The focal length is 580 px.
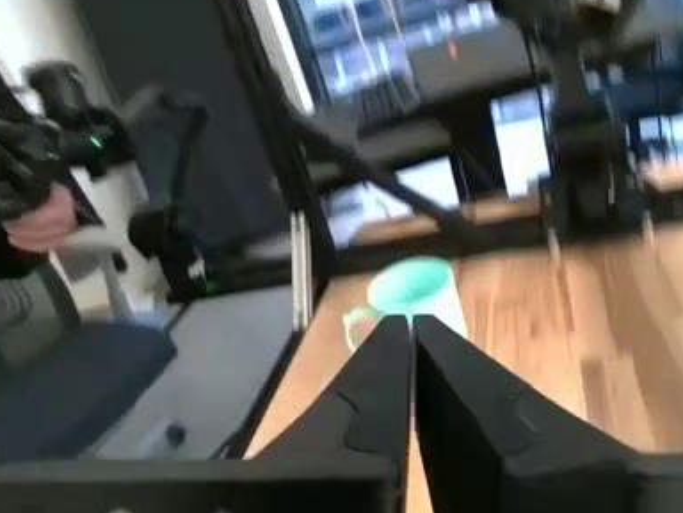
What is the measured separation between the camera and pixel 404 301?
1.942ft

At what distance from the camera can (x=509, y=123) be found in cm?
105.5

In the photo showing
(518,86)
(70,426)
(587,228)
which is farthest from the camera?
(70,426)

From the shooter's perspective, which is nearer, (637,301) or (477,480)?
(477,480)

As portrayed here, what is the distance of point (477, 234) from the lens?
76.0 cm

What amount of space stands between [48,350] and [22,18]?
2.10 meters

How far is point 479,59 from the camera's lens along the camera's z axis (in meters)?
1.16

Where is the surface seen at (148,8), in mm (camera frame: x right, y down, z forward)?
(-1089, -1405, 3253)

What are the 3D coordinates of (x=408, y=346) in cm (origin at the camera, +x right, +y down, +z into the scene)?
(1.0, 1.4, 9.0)

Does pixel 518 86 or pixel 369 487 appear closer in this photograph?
pixel 369 487

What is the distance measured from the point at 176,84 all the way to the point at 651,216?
10.219ft

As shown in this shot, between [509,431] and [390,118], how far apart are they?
1.20 metres

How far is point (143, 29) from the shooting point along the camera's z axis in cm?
324.4

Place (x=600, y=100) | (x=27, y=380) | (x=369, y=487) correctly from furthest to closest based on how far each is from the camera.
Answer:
(x=27, y=380) → (x=600, y=100) → (x=369, y=487)

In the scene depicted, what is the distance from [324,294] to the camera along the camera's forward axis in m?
0.81

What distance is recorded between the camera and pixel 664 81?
7.953ft

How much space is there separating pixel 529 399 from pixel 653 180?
793 mm

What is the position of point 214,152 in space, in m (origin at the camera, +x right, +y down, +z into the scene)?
(-0.754, -0.622, 3.457)

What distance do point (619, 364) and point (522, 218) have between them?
0.999 feet

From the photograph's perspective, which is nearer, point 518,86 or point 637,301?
point 637,301

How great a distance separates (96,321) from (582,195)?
1.59m

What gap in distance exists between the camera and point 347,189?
3.625 ft

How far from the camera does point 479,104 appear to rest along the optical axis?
1.04 meters
